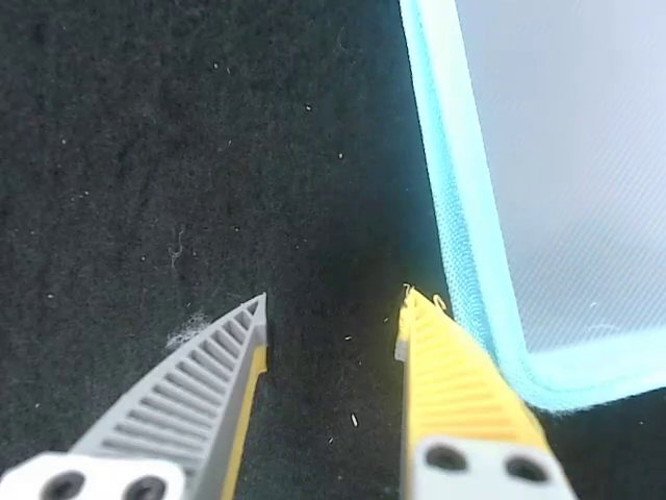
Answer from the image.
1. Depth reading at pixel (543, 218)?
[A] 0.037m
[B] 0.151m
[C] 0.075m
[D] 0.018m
[B]
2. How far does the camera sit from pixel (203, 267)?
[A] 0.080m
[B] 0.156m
[B]
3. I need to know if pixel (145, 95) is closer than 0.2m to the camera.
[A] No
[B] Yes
[B]
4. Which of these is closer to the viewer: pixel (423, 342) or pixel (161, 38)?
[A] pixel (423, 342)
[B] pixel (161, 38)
[A]
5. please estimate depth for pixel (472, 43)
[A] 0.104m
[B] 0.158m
[B]
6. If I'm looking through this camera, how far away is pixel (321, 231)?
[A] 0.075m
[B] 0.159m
[B]
